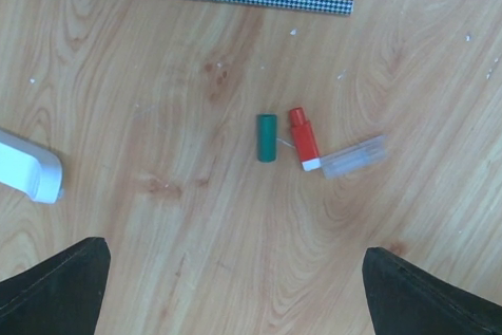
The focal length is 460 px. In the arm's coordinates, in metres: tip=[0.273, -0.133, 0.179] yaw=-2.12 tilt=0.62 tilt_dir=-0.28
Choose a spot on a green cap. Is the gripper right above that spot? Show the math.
Green cap: at (265, 119)
Going straight down, the gripper lands at: (281, 154)
Offset right in the image ≈ -0.011 m
Offset up in the image ≈ 0.024 m
Image right, in the arm's axes = (cos(yaw), sin(yaw)) = (cos(-2.12), sin(-2.12)) = (-0.522, -0.853)
Image up, in the arm's axes = (-sin(yaw), cos(yaw)) = (0.853, -0.522)
Move = offset right · image right + offset up · image up = -0.011 · (-0.522, -0.853) + 0.024 · (0.853, -0.522) = (0.026, -0.003) m
Target = tip + move = (0.273, -0.133) + (0.026, -0.003) = (0.299, -0.136) m
Distance to move = √(0.026² + (-0.003)²) = 0.026 m
Lined up (within 0.02 m)? 0.026 ≥ 0.02, so no
